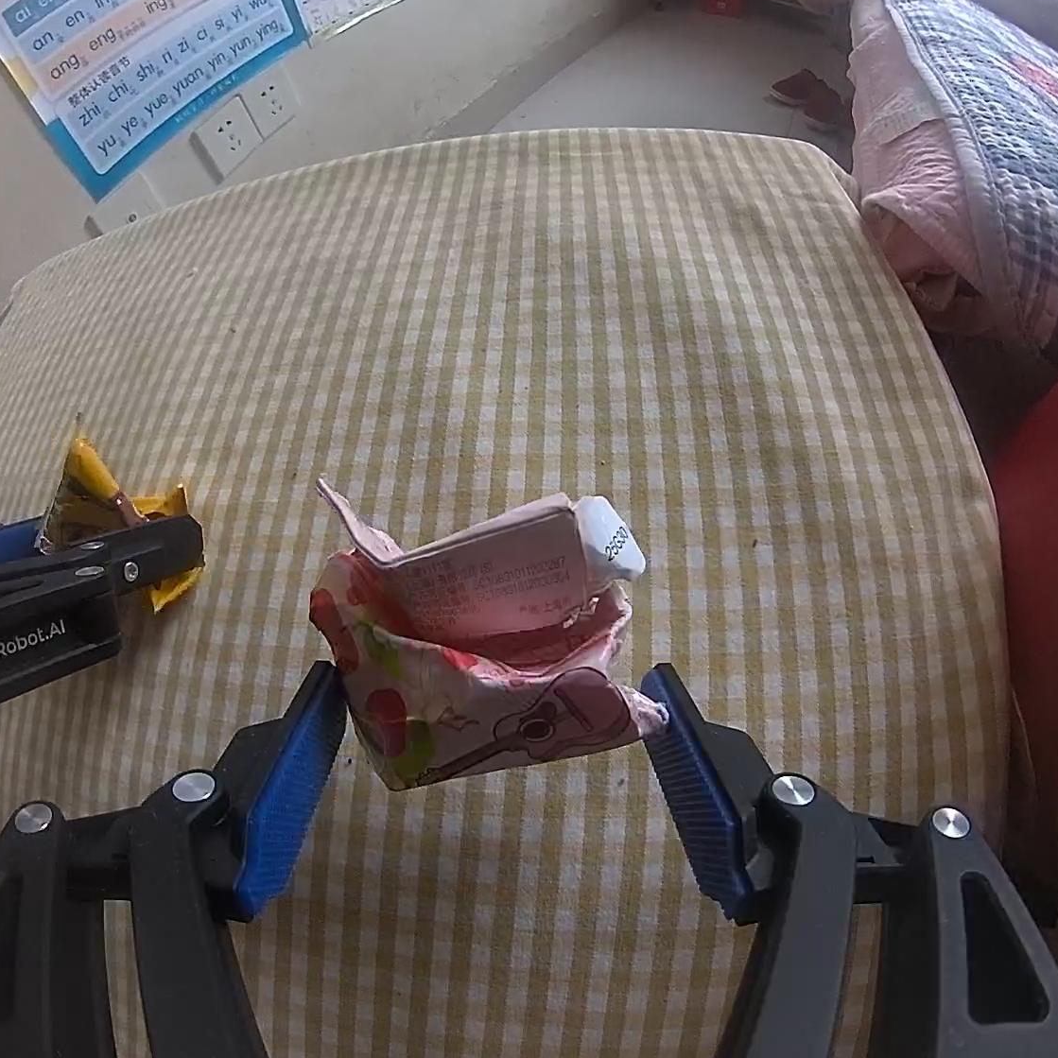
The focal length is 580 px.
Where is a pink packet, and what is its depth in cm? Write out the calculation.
Location: (476, 643)
Edges: (327, 638), (628, 602)
Span in pixels = sqrt((628 - 327)^2 + (638 - 602)^2) = 303 px
Real span ≈ 5.7 cm
Depth = focal length * real span / span in pixels = 580 * 5.7 / 303 = 10.9 cm
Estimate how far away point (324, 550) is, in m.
0.18
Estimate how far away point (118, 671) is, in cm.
17.1
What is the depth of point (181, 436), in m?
0.21
